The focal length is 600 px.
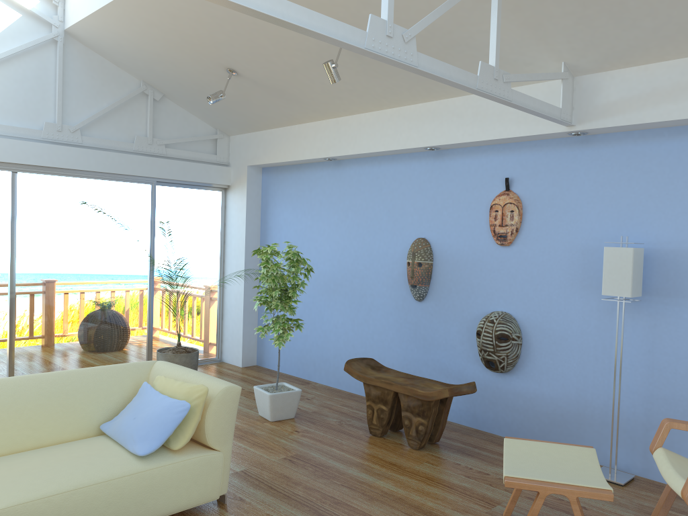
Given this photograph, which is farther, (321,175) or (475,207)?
(321,175)

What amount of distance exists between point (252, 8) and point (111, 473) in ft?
6.87

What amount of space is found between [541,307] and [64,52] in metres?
4.72

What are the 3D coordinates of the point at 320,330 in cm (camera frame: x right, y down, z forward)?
(-24, 72, 592)

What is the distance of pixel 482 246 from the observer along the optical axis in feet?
15.1

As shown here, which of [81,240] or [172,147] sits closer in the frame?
[81,240]

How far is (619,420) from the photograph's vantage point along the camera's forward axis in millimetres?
3765

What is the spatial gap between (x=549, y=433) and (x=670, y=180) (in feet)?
6.20

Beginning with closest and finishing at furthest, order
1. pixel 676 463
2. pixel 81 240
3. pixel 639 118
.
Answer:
pixel 676 463 < pixel 639 118 < pixel 81 240

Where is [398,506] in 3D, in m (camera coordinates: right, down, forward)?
(0.30, 1.35, 3.24)

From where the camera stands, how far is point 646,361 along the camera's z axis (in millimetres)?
3758

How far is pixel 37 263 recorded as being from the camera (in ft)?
17.5

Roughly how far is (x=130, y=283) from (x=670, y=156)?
15.8 feet

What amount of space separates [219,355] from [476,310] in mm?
3337

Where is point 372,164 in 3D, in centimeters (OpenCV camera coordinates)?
(26, -85, 542)

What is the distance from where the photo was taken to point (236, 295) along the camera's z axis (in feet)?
21.6

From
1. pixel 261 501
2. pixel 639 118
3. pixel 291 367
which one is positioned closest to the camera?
pixel 261 501

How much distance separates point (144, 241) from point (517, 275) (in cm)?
371

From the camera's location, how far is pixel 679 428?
2.91m

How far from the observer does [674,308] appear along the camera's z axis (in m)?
3.65

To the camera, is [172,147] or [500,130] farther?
[172,147]

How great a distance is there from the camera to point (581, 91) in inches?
152

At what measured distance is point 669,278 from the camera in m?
3.67
